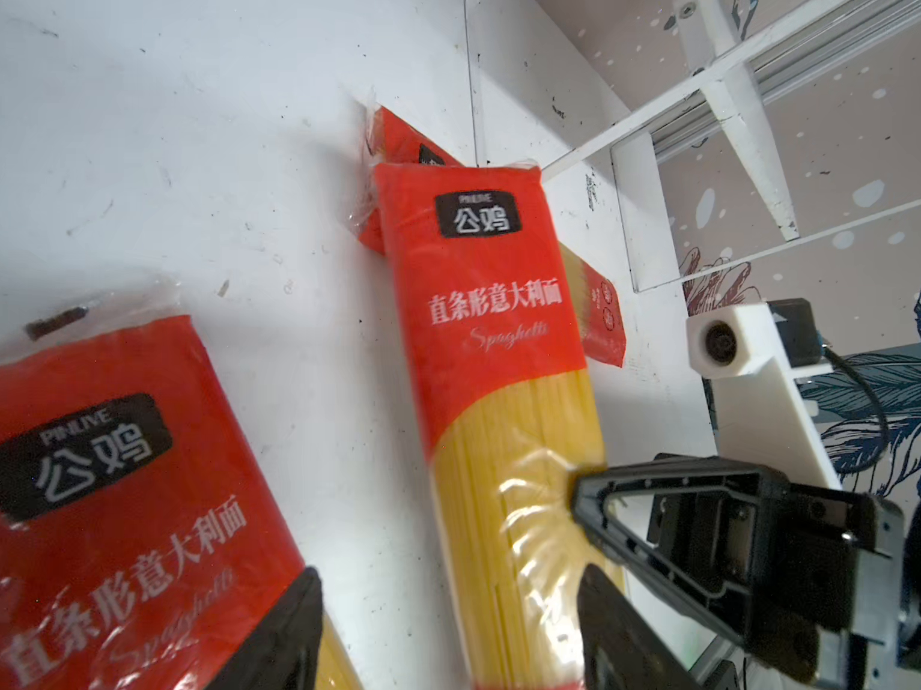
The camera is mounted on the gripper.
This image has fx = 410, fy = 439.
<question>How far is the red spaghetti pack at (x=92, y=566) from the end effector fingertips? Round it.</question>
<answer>approx. 10 centimetres</answer>
